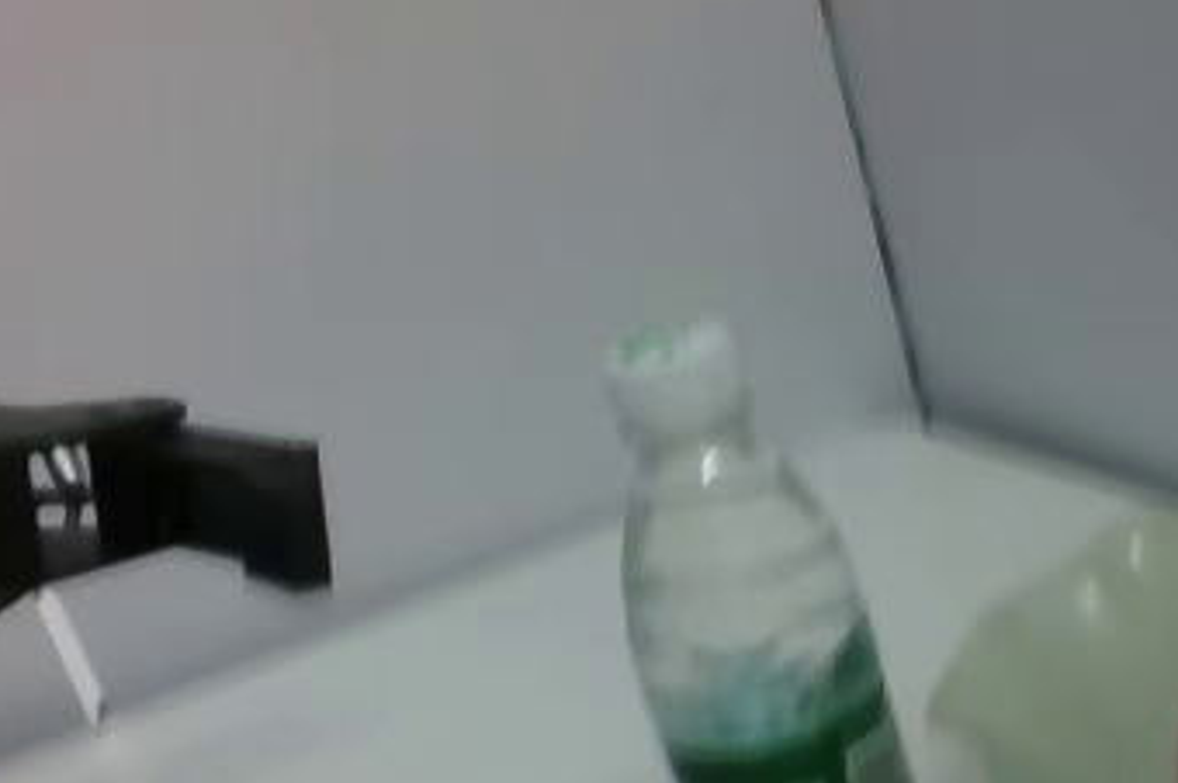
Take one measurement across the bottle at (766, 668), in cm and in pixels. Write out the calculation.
True span ≈ 5.7 cm
Edges: (650, 706), (870, 635)
Span in pixels = √((870 − 650)² + (706 − 635)²) = 231 px
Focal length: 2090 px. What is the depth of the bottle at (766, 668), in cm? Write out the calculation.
Distance from the camera = focal length × true span / span in pixels = 2090 × 5.7 / 231 = 51.6 cm
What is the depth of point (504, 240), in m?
0.899
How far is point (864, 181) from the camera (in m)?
0.959
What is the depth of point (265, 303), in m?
0.866
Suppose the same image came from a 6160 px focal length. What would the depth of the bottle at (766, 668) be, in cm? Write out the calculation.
Distance from the camera = focal length × true span / span in pixels = 6160 × 5.7 / 231 = 152.0 cm
